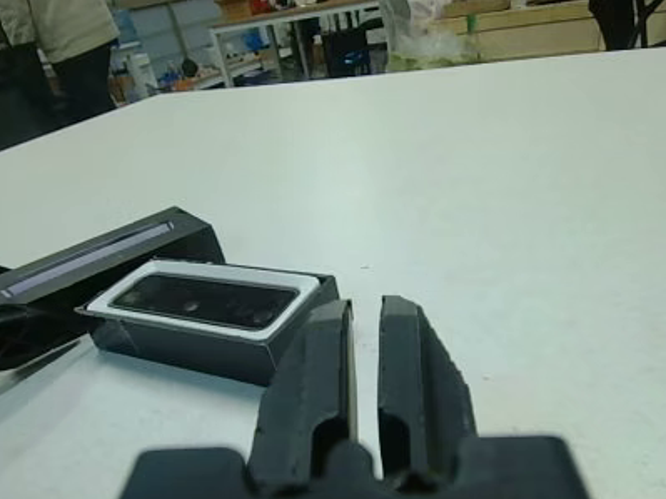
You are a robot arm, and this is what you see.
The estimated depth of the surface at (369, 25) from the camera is 3.89 m.
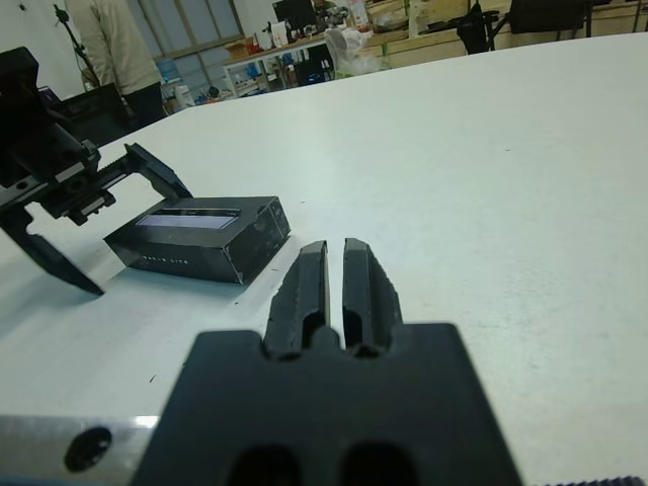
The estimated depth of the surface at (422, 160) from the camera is 0.25 m.
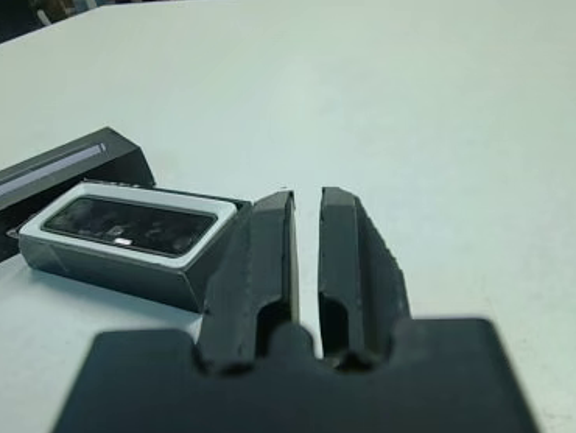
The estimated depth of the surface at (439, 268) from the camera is 0.17 m.
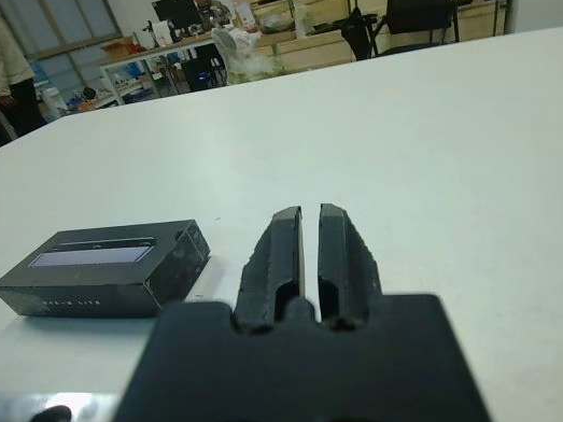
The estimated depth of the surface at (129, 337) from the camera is 0.17 m.
